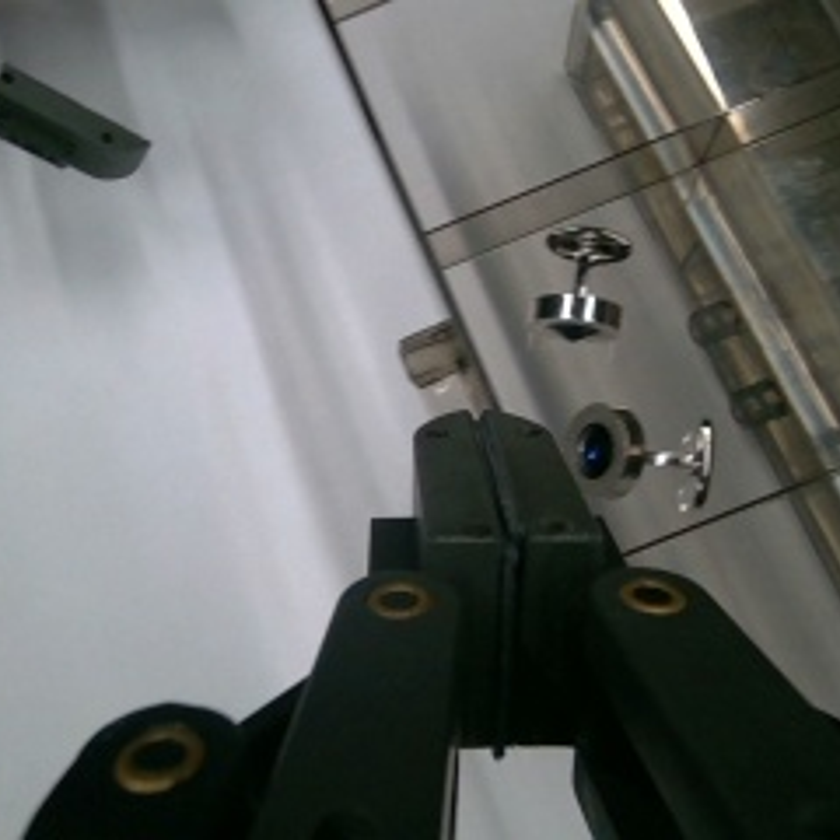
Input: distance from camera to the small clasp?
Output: 14.3 centimeters
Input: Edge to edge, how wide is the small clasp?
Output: 1.2 centimeters
